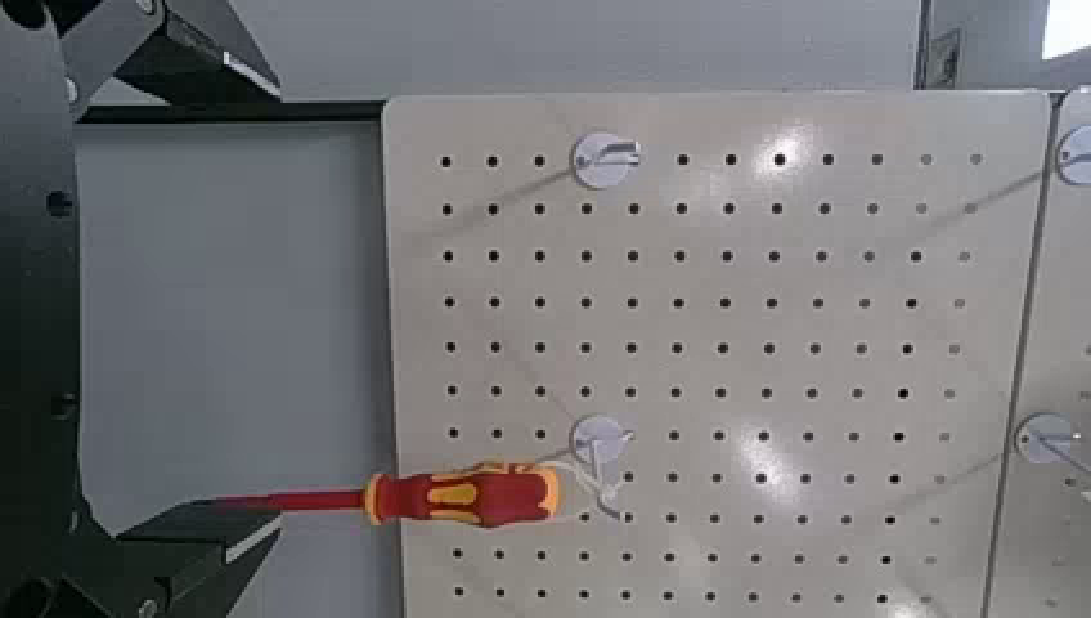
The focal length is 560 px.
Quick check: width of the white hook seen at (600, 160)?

about 4.0 centimetres

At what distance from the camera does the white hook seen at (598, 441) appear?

about 36.3 centimetres

